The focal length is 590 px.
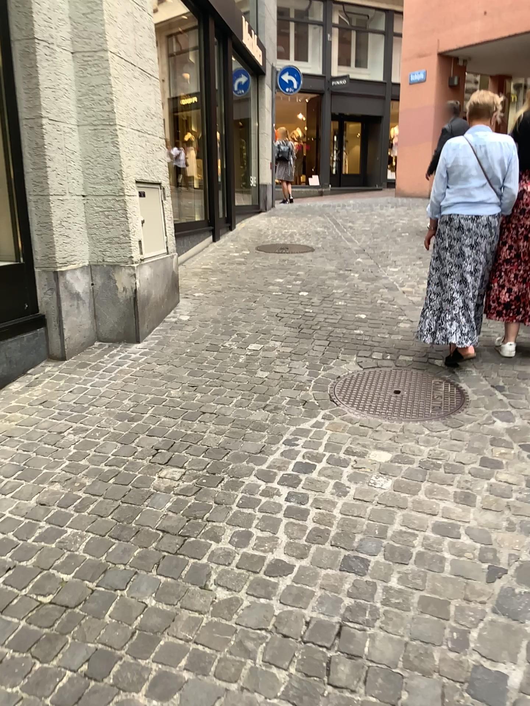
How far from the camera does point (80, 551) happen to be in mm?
2039

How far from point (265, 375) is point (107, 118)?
197 cm

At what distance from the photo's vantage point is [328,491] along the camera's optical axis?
7.63ft

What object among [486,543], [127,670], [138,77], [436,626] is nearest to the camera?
[127,670]

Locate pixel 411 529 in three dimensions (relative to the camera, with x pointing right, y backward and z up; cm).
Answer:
(52, -209, -65)

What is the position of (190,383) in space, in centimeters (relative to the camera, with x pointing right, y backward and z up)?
(-42, -338, -22)

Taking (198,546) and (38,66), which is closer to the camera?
(198,546)

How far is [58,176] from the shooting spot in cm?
360

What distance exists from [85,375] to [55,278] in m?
0.66

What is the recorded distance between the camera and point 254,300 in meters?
4.90

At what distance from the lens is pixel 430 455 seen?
2.55 metres

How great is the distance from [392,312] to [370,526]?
9.05ft

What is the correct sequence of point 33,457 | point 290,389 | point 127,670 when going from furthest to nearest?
point 290,389 > point 33,457 > point 127,670

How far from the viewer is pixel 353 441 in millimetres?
2688

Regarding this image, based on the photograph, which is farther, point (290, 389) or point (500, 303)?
point (500, 303)

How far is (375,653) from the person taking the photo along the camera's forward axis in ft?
5.28

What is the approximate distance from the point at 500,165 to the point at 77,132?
252cm

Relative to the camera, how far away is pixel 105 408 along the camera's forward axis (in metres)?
3.11

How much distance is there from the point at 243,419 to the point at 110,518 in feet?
2.99

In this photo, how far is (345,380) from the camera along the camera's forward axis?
132 inches

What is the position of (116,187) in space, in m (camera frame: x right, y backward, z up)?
(-0.99, -3.95, 1.06)

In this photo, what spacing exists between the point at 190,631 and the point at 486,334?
2.85m
